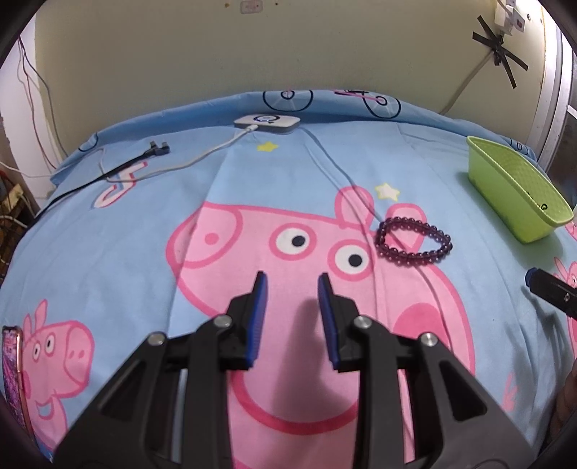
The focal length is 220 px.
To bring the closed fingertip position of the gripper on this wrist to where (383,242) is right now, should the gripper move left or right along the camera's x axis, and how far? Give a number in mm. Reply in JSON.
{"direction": "right", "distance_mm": 67}

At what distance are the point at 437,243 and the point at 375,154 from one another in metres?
0.14

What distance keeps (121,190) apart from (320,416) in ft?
0.97

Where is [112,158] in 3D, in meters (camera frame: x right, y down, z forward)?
(-0.309, -0.123, 0.278)

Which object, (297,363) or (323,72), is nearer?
(297,363)

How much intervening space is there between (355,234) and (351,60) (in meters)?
0.30

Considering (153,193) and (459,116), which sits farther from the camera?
(459,116)

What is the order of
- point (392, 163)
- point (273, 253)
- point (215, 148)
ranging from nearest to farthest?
point (273, 253), point (392, 163), point (215, 148)

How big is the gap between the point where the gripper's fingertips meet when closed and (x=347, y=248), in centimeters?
5.1

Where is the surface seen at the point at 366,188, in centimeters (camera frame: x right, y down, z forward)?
(7.1, -3.9, 20.0)

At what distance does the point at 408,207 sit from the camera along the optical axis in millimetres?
181

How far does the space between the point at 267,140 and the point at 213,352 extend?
0.26 metres

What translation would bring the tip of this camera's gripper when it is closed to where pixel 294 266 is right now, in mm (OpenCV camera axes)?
(2, -11, 14)

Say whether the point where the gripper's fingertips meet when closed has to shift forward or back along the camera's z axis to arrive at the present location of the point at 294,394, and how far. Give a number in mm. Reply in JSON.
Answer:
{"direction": "back", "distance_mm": 41}

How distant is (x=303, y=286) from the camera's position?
134 mm

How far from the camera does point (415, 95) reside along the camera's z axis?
0.31 meters

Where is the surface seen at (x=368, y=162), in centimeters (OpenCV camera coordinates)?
(8.7, -7.6, 23.4)

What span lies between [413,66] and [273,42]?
24.2 cm

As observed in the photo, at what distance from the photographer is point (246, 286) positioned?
5.28 inches

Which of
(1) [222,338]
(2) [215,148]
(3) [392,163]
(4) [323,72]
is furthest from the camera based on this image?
(4) [323,72]

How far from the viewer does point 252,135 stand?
28.5cm

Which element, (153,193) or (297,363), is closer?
(297,363)

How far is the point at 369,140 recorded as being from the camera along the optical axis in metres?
0.27

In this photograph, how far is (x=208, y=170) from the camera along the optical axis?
22.7cm

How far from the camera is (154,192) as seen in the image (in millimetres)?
206

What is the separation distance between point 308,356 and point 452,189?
23.2 cm

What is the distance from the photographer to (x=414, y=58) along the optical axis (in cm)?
25.5
